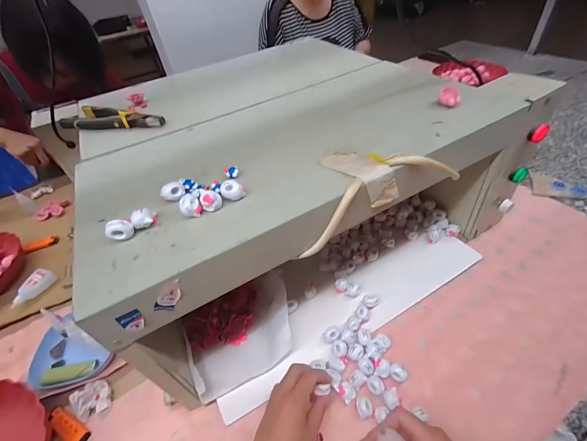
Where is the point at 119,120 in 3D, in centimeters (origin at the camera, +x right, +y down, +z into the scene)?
(-30.4, -17.4, 51.5)

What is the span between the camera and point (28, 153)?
0.855m

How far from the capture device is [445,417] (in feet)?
1.281

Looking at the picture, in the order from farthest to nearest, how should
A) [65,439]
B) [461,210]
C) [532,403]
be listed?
[461,210]
[65,439]
[532,403]

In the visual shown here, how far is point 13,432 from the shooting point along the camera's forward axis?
1.455ft

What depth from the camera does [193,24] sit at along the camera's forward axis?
1.493 m

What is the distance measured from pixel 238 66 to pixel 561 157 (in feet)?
2.832

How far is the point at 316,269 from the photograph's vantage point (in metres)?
0.565

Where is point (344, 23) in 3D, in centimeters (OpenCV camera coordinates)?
(21.7, -83.6, 125.5)

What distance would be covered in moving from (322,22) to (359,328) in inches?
47.49

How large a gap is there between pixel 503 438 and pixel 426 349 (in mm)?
126

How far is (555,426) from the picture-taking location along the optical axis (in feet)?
1.213

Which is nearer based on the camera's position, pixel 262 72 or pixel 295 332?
pixel 295 332

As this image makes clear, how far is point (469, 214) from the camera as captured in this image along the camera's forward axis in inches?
21.73

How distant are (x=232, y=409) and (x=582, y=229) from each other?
0.718 metres

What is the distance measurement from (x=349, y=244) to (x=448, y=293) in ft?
0.629

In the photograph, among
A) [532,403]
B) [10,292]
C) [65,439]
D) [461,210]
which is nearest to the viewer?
[532,403]

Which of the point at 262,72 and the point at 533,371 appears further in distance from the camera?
the point at 262,72

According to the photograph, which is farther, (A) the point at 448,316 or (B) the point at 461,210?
(B) the point at 461,210

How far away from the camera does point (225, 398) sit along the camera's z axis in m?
0.427

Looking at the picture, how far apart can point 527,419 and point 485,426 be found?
0.053m

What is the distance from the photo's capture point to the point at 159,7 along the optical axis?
143.1 centimetres

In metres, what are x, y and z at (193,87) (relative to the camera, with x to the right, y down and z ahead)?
(-0.226, -0.300, 0.671)
